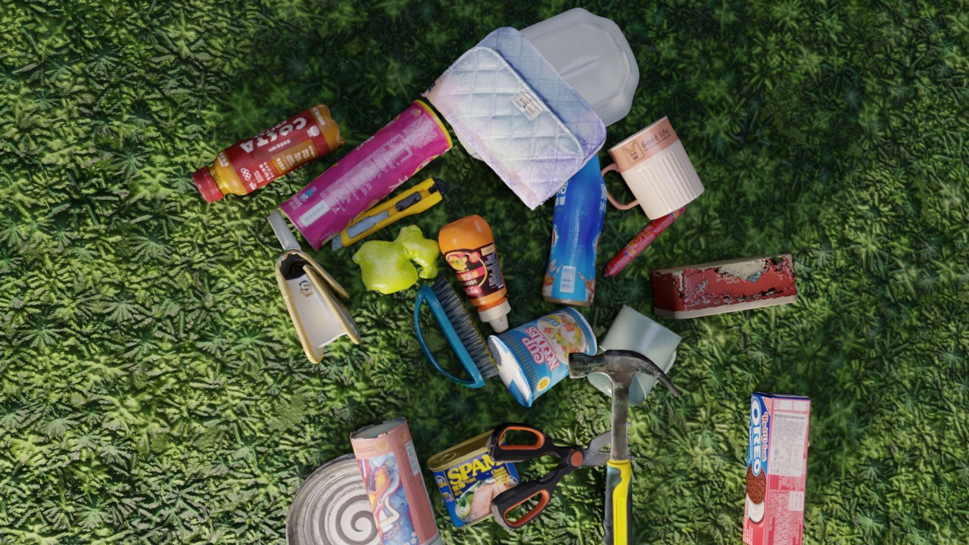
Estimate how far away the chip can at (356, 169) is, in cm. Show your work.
Opposite edges: (296, 228), (439, 118)
Physical span across the view ≈ 21.7 cm
Span in pixels = √((439 − 296)² + (228 − 118)²) = 180 px
Focal length ≈ 690 px
Distance = focal length × physical span / span in pixels = 690 × 21.7 / 180 = 83.2 cm
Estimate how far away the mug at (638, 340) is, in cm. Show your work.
Opposite edges: (650, 318), (607, 395)
Physical span across the view ≈ 11.2 cm
Span in pixels = √((650 − 607)² + (395 − 318)²) = 88 px
Distance = focal length × physical span / span in pixels = 690 × 11.2 / 88 = 87.8 cm
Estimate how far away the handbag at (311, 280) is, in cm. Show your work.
Opposite edges: (268, 216), (323, 355)
Physical span across the view ≈ 16.7 cm
Span in pixels = √((323 − 268)² + (355 − 216)²) = 149 px
Distance = focal length × physical span / span in pixels = 690 × 16.7 / 149 = 77.3 cm
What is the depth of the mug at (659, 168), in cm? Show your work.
Opposite edges: (608, 198), (687, 154)
Physical span across the view ≈ 11.7 cm
Span in pixels = √((687 − 608)² + (198 − 154)²) = 90 px
Distance = focal length × physical span / span in pixels = 690 × 11.7 / 90 = 89.7 cm
